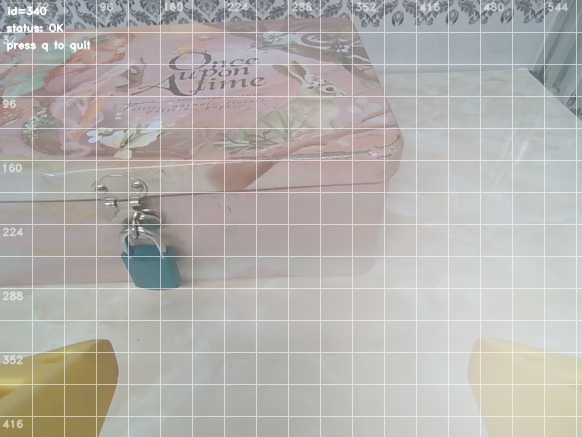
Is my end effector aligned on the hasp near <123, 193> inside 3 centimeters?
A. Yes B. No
B.
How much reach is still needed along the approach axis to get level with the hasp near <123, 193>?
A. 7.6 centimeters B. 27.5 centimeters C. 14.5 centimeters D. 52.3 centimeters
A.
